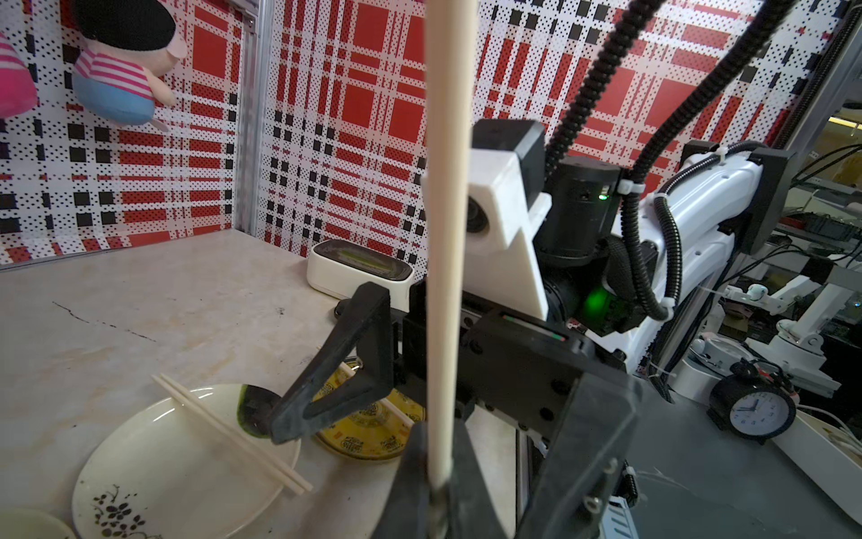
How far apart are the fingertips and the yellow plate seen at (369, 436)? 27.6 centimeters
Should the arm shift up or down, in the image from its camera, to be aimed at the white plate seen at (163, 479)? down
How far is the white plate seen at (163, 479) laterally from where the fingertips are? left 22.1 centimeters
How far forward, along the gripper's axis, is the white plate seen at (163, 479) from the tips of the jaws? 8.3 centimeters
